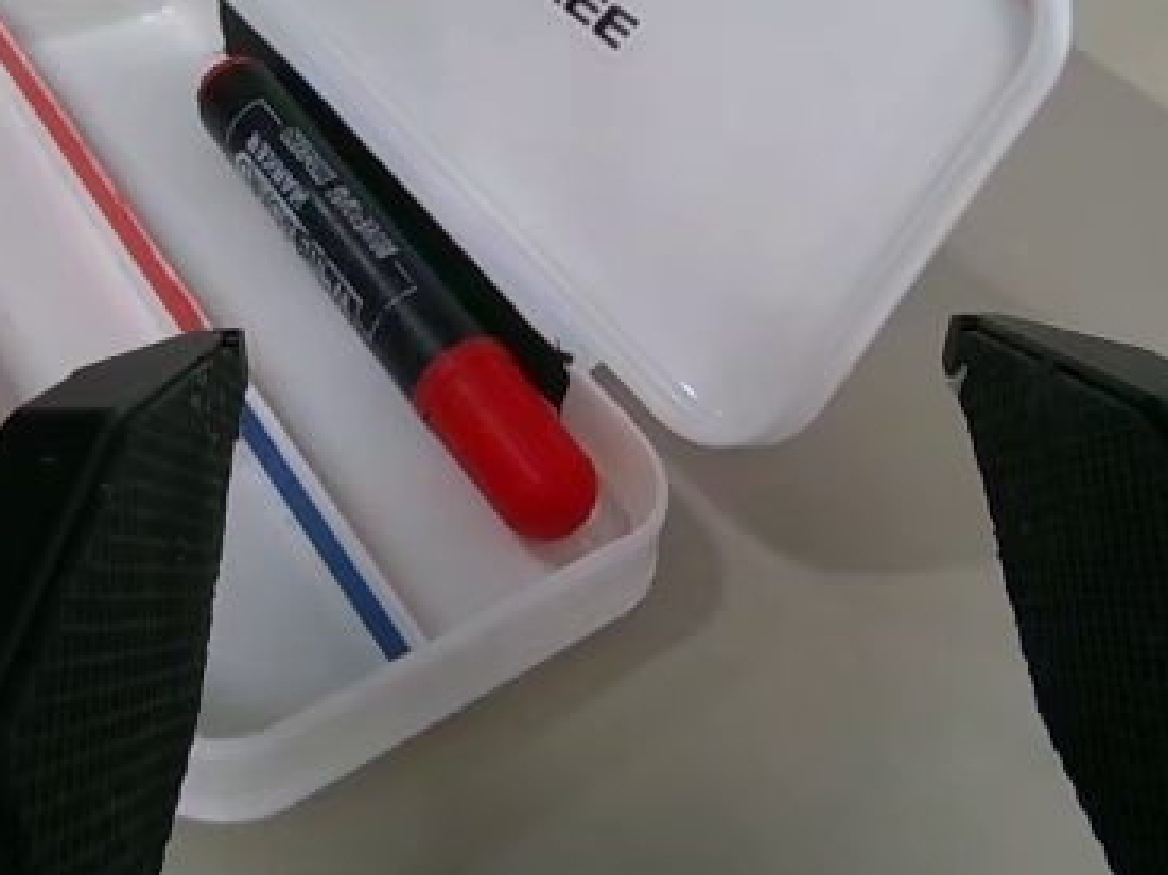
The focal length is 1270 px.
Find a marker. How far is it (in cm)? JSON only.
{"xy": [466, 383], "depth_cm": 17.6}
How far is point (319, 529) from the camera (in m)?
0.170
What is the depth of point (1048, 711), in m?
0.086
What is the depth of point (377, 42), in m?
0.219
